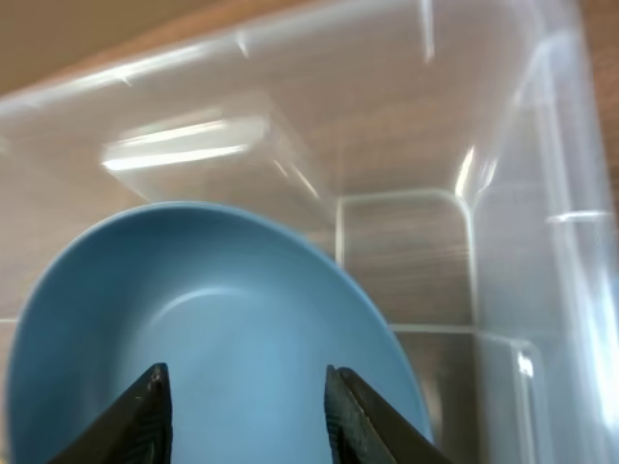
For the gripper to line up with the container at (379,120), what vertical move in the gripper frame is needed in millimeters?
up 41 mm
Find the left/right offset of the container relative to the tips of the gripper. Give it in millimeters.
right 49 mm
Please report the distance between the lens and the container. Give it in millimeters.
171 mm
